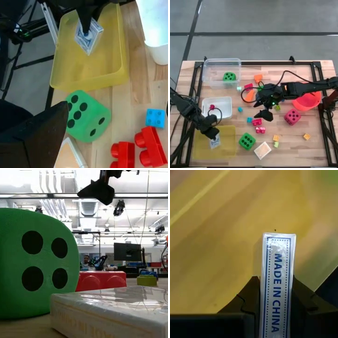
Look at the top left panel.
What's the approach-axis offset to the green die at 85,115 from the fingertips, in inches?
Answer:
5.6
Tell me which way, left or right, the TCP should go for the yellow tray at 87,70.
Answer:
left
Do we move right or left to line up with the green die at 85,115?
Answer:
left
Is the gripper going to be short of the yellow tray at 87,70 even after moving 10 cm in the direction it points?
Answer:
yep
